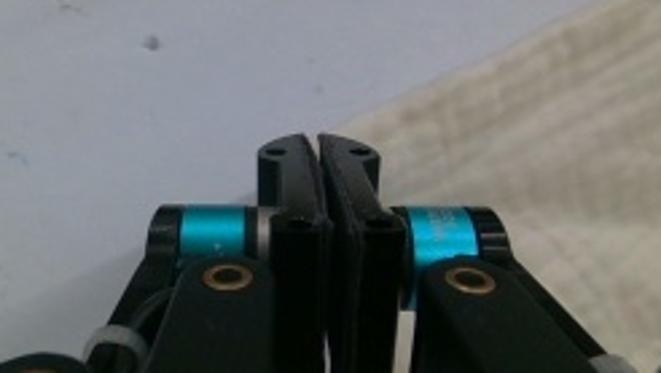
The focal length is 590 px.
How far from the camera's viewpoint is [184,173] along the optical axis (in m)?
0.170

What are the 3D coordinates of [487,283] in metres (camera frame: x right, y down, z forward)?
(0.019, 0.012, 0.075)

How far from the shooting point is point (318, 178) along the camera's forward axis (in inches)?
3.92

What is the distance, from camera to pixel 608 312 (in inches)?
6.65

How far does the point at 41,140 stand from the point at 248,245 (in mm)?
114

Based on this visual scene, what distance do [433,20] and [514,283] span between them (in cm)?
16.3

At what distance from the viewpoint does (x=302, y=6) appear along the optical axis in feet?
0.695

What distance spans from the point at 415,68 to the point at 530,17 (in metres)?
0.056

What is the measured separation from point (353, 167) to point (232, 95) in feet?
0.326

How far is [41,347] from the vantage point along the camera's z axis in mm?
140

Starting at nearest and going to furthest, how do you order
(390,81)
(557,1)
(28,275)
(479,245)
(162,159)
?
(479,245), (28,275), (162,159), (390,81), (557,1)

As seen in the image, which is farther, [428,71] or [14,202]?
[428,71]

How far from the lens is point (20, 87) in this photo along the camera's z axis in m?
0.175

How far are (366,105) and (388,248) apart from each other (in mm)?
119

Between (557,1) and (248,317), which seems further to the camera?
(557,1)

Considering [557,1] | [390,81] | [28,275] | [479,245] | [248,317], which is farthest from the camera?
[557,1]

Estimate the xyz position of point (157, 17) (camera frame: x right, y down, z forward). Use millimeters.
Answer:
(-61, -60, 198)

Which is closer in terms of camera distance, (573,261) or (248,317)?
(248,317)

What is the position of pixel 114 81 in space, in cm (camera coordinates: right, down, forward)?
(-7.0, -3.4, 18.2)

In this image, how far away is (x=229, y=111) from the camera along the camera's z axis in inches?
7.25

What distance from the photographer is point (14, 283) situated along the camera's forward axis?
146 millimetres

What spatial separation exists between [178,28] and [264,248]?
137 millimetres

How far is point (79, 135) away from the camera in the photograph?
17.0cm
